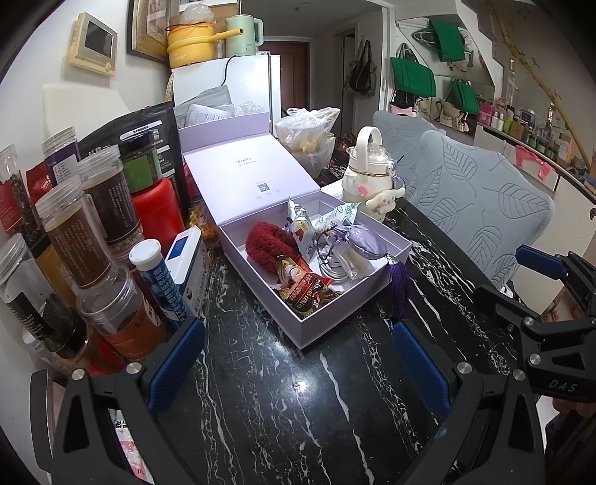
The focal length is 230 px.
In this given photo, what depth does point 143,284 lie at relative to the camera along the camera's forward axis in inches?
9.73

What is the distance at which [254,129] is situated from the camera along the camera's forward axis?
485mm

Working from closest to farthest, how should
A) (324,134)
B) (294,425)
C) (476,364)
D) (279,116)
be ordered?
(294,425) → (476,364) → (324,134) → (279,116)

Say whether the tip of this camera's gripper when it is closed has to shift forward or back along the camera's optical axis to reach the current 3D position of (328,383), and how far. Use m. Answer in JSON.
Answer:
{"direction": "forward", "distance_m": 0.093}

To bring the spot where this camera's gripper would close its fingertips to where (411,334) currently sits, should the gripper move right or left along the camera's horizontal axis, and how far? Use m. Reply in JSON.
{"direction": "right", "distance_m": 0.052}

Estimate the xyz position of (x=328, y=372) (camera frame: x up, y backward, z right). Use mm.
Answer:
(-136, -233, 36)

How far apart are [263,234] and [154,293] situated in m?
0.183

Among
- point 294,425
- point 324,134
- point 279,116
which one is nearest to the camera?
point 294,425

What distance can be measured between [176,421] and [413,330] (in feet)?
0.832

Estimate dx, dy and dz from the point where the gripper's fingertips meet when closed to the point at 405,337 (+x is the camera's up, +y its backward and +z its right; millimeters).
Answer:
(-5, 37, 51)

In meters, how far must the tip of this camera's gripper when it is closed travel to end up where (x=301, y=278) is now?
0.133

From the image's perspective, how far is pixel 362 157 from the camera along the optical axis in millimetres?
349

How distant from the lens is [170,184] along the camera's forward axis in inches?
11.69

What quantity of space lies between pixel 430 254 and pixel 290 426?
1.228ft

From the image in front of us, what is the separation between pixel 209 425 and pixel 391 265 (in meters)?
0.292

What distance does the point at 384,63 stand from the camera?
4.437ft

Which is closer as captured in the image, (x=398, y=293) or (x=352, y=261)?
(x=398, y=293)

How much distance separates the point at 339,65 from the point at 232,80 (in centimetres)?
250.5

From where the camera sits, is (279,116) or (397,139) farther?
(279,116)

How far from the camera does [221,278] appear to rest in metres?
0.347

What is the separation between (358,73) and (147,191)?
7.706 ft

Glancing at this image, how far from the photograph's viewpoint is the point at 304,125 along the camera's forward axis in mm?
504

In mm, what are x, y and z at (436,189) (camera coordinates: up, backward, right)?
(173, -532, 384)

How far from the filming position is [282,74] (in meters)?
2.919

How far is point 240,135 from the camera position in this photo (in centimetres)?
47.6

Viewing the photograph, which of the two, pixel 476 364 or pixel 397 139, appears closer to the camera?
pixel 476 364

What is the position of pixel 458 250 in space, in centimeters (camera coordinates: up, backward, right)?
(0.3, -39.9, 34.4)
